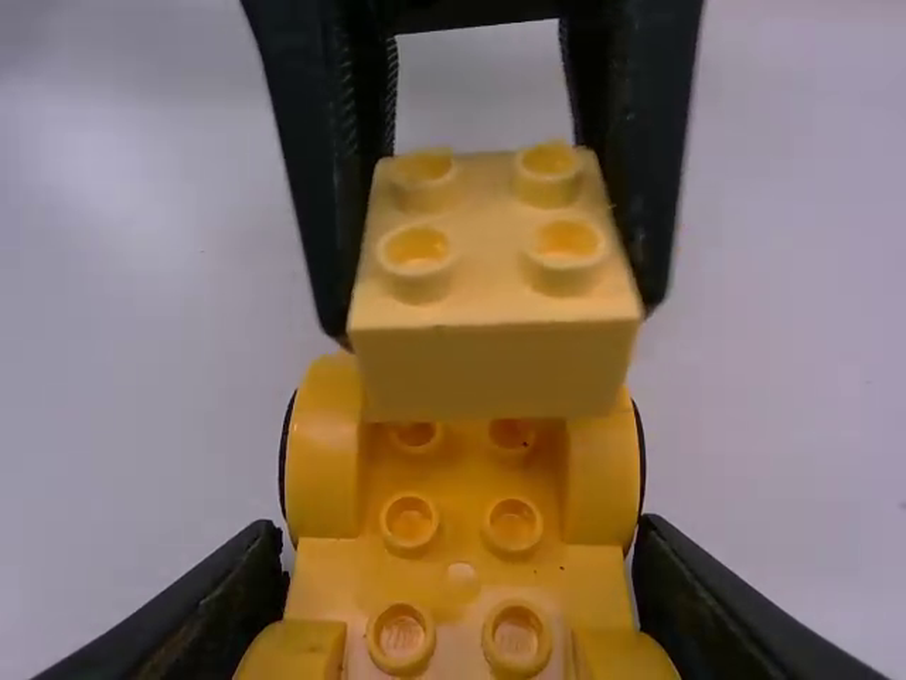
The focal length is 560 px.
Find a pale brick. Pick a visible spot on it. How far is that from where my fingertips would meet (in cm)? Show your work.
Where the fingertips would meet: at (458, 550), depth ~ 9.5 cm
Pale brick: at (489, 366), depth ~ 6.7 cm
Ahead = object depth - fingertip depth = 6.7 - 9.5 = -2.8 cm
Right of the fingertips ~ 0.3 cm
Down from the fingertips ~ -3.2 cm
Distance = sqrt(ahead**2 + right**2 + down**2) = sqrt((-2.8)**2 + 0.3**2 + (-3.2)**2) = 4.3 cm
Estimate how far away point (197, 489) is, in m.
0.115
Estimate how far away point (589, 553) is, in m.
0.081
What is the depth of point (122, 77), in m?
0.231
